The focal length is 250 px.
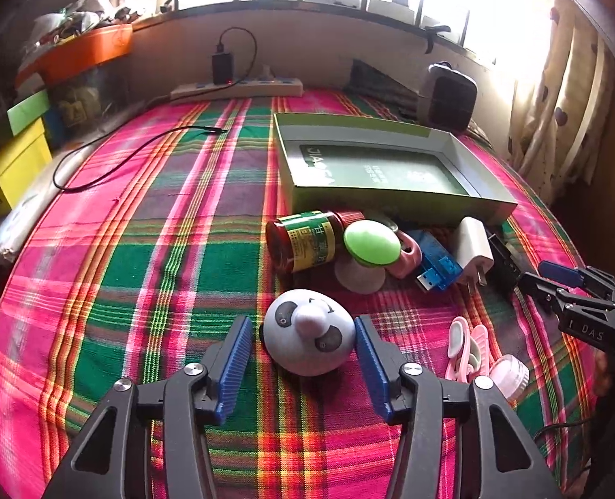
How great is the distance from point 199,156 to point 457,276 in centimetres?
25.9

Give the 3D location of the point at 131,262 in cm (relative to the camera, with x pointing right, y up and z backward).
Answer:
(-12.1, -0.8, -14.0)

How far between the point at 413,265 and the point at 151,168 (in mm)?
256

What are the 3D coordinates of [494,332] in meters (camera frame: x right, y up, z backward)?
(0.133, -0.057, -0.133)

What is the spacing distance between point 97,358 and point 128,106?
0.572 metres

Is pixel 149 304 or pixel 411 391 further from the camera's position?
pixel 149 304

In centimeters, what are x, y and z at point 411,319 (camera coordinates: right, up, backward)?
(6.3, -4.2, -13.6)

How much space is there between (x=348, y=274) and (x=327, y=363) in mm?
60

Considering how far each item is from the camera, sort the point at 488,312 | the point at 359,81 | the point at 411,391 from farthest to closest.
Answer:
the point at 359,81
the point at 488,312
the point at 411,391

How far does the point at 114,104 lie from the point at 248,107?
0.342 m

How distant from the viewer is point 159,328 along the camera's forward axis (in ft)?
0.378

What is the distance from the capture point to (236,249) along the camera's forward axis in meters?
0.157

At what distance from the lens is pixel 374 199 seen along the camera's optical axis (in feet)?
0.527

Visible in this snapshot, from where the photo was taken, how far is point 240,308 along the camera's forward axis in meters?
0.131

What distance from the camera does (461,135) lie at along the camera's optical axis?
39.4cm

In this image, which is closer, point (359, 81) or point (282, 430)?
point (282, 430)

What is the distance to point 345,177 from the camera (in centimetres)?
22.2

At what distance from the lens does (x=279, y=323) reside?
10.5 centimetres

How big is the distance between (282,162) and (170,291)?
12.7cm

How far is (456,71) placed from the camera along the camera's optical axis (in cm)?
30.9

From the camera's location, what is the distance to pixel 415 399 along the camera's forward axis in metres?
0.060

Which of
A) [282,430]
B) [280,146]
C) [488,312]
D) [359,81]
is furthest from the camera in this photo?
[359,81]

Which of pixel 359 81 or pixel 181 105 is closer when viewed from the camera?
pixel 181 105
